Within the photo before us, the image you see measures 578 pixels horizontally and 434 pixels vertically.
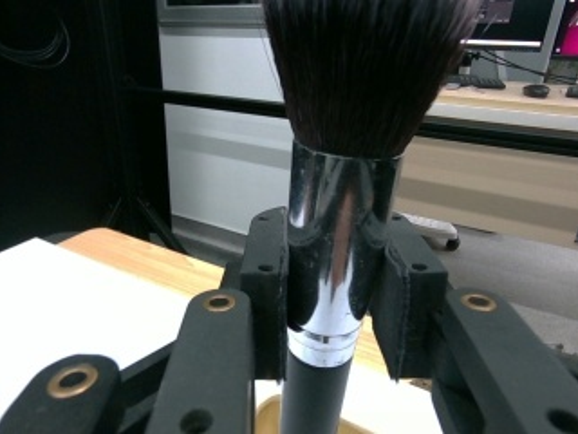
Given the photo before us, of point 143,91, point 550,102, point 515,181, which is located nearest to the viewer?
point 550,102

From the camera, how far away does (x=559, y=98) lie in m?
1.142

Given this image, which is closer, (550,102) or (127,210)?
(550,102)

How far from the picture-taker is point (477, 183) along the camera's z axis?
123.7 centimetres

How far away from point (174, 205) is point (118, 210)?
0.344m

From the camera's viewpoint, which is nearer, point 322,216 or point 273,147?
point 322,216

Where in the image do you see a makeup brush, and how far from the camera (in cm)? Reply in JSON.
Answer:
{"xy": [345, 181], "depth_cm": 7.3}

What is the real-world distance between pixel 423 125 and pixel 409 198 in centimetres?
44.9

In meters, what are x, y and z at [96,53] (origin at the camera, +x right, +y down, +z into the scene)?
(-0.675, -0.575, 1.377)

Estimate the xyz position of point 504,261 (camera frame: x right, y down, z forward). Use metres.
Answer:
(0.945, 0.194, 1.699)

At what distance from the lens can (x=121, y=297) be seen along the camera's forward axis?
44.5cm

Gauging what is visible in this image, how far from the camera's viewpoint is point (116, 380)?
0.058 m

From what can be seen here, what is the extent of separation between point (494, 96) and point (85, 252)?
1.146 metres

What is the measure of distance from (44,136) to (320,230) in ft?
5.194

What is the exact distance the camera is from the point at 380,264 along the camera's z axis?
8.8cm

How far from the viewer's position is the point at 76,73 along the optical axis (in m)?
1.410

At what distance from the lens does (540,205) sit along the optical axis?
116.9 cm

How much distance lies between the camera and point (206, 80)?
152.2cm
